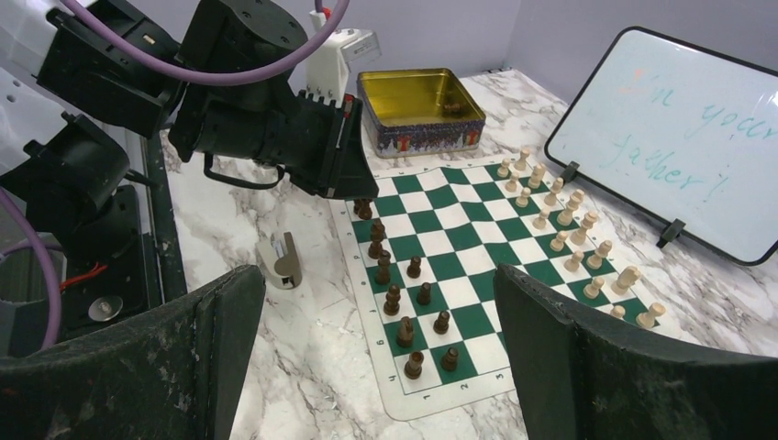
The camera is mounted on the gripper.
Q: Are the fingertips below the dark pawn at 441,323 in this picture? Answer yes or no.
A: No.
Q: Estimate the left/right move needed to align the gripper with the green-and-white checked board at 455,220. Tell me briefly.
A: My estimate is 8.9 centimeters to the right.
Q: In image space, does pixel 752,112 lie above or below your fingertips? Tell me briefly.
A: In the photo, pixel 752,112 is above the fingertips.
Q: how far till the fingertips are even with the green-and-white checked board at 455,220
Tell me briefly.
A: About 25.4 centimeters along the axis.
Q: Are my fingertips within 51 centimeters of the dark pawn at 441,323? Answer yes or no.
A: Yes.
